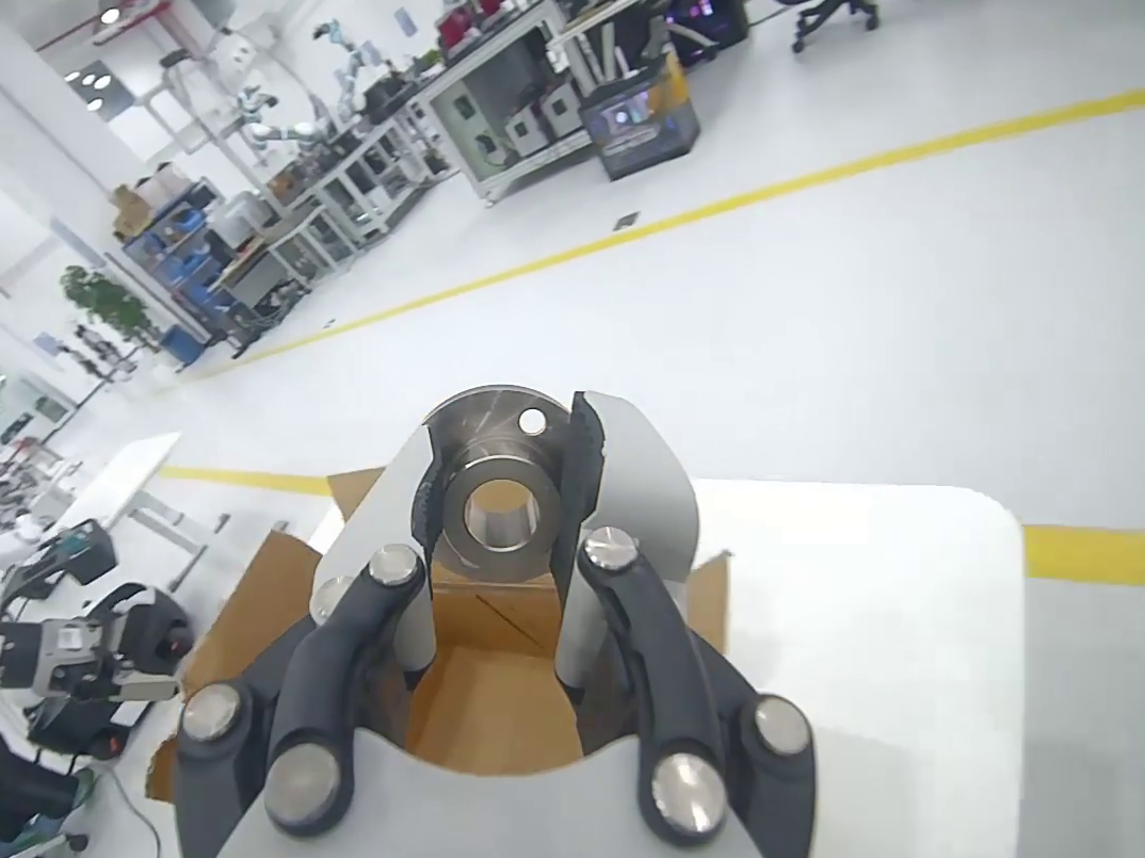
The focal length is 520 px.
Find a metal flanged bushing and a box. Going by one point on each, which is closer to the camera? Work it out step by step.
Metal flanged bushing: pixel (500, 440), depth ≈ 12.6 cm
Box: pixel (490, 706), depth ≈ 53.4 cm
Depths: 12.6 < 53.4
Closer to the camera: metal flanged bushing
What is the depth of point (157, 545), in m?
2.93
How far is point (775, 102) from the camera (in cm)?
240.0
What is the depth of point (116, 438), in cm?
467.5
